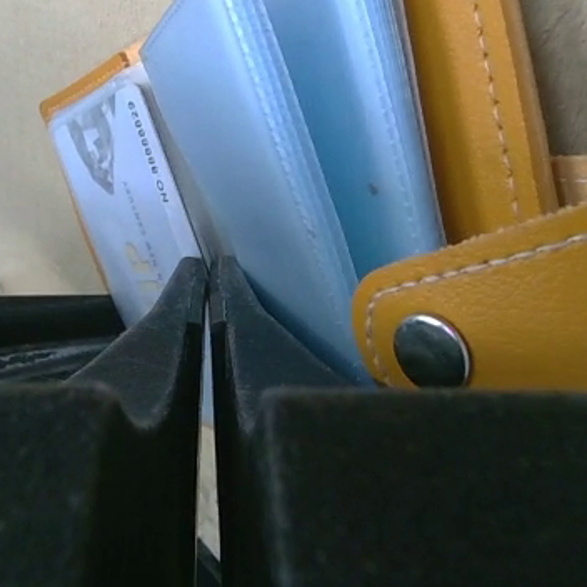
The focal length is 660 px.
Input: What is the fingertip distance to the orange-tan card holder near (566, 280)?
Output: 92 millimetres
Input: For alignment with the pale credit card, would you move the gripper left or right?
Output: left
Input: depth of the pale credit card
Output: 166 millimetres
